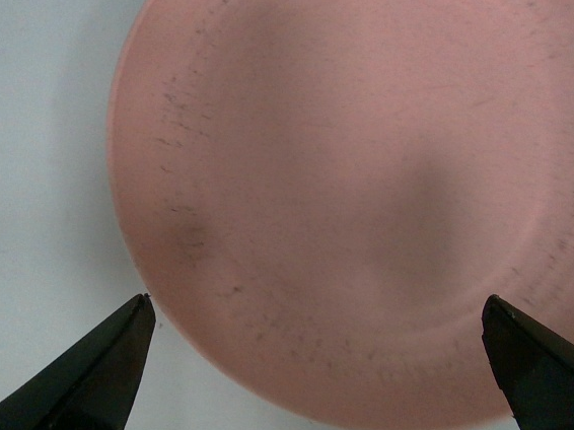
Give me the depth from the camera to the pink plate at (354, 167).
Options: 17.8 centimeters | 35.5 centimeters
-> 17.8 centimeters
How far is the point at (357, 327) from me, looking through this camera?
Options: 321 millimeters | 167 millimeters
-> 167 millimeters
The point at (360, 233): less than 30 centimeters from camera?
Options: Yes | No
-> Yes
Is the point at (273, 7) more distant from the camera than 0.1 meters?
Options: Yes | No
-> Yes
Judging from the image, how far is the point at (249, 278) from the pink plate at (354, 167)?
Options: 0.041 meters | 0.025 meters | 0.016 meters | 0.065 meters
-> 0.065 meters
